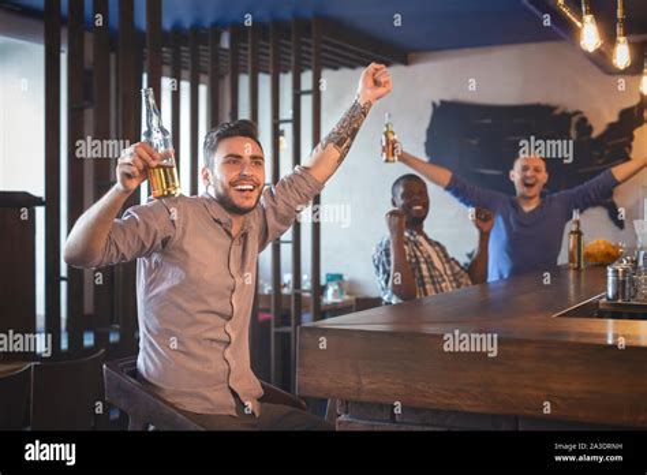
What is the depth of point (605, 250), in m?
4.516
